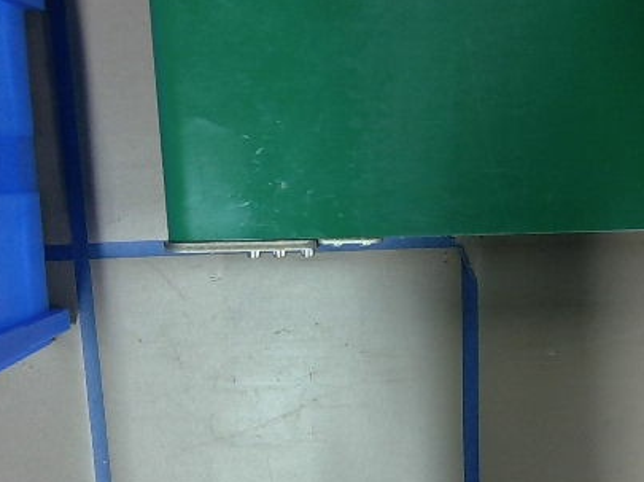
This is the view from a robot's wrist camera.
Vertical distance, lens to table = 45 cm
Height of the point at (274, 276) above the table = 0 cm
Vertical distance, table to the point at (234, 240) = 7 cm
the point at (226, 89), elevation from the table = 7 cm
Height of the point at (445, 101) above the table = 7 cm
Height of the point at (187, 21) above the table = 7 cm
